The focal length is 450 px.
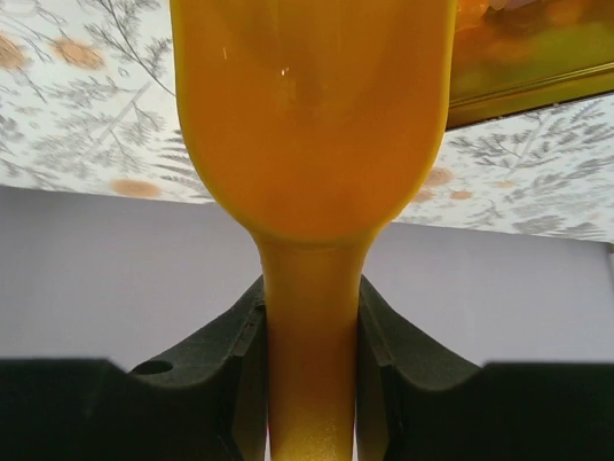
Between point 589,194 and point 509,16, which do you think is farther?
point 589,194

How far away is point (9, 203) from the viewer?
416 millimetres

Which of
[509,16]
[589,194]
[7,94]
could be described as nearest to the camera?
[509,16]

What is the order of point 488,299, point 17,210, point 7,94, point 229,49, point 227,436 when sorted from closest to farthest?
point 227,436
point 229,49
point 7,94
point 17,210
point 488,299

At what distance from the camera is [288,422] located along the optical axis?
10.7cm

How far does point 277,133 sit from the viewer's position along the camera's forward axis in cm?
8.8

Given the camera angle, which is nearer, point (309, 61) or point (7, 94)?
point (309, 61)

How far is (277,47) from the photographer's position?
0.084 metres

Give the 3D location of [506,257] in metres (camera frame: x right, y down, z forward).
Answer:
(0.248, 0.033, 0.551)

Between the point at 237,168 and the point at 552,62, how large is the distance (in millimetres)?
145

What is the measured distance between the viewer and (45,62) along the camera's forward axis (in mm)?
217

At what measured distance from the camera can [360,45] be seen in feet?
0.276

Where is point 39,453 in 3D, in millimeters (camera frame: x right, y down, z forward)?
(-18, 15, 31)

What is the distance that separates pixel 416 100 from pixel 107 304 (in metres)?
0.399

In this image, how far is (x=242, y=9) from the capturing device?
0.082m

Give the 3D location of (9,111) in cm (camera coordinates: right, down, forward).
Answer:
(-17.2, -6.9, 26.1)

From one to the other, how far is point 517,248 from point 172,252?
41.3cm

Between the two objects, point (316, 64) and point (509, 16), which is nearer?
point (316, 64)

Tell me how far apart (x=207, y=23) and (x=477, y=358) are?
1.676 feet

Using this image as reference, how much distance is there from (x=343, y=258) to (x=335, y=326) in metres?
0.016

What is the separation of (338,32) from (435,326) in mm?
465

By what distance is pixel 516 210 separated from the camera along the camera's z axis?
426mm

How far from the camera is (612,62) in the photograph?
15.9 centimetres
